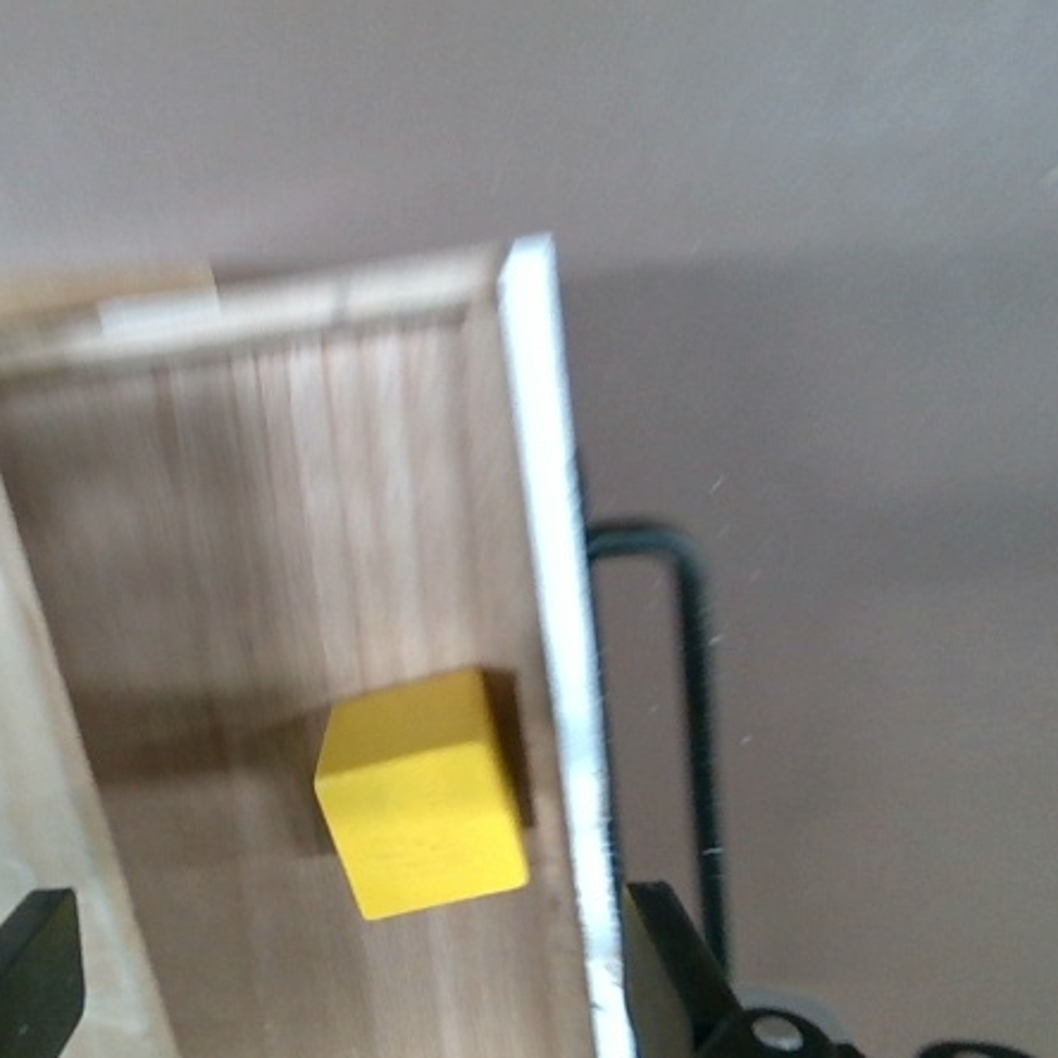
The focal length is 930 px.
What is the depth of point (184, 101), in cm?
36.0
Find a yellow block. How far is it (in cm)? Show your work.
Position in the image: (422, 794)
Edges: (388, 690), (443, 902)
Apparent size = sqrt((443 - 388)^2 + (902 - 690)^2) = 219 px
Actual size: about 6.3 cm
Distance from the camera = focal length * actual size / apparent size = 930 * 6.3 / 219 = 26.8 cm
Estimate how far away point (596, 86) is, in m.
0.345
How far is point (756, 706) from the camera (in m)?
0.420
